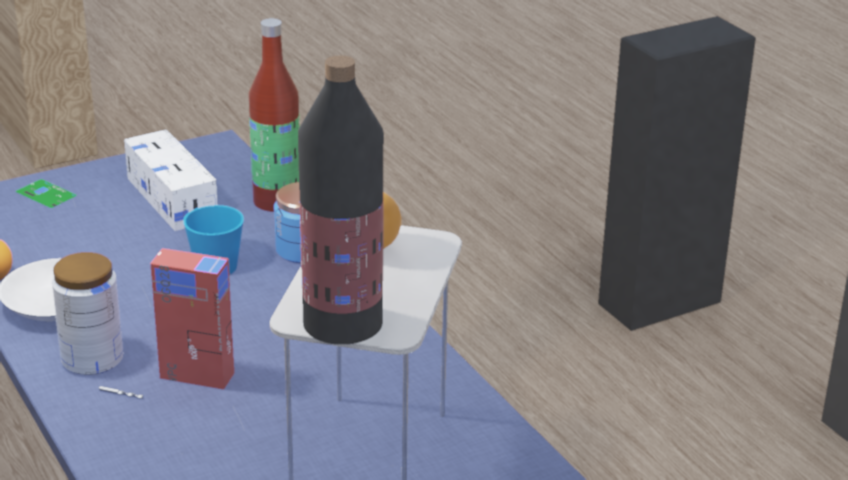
<question>how far away is the jar at (87, 313) from the camera in this shot
Answer in metres.</question>
<answer>The jar at (87, 313) sits about 2.03 m away.</answer>
<question>how far away is the card at (46, 193) from the camera in this shot
Answer in metres.</question>
<answer>The card at (46, 193) sits about 2.51 m away.</answer>
<question>how far away is the bottle at (341, 211) from the camera in this shot
Answer in metres.</question>
<answer>The bottle at (341, 211) sits about 1.62 m away.</answer>
<question>how far away is the cup at (215, 232) from the camera in this shot
Answer in metres.</question>
<answer>The cup at (215, 232) sits about 2.33 m away.</answer>
<question>how far away is point (3, 379) from the camera in this shot
Answer in metres.</question>
<answer>Point (3, 379) sits about 3.17 m away.</answer>
<question>how far away is point (769, 455) from the camera in this shot
Answer in metres.</question>
<answer>Point (769, 455) sits about 3.00 m away.</answer>
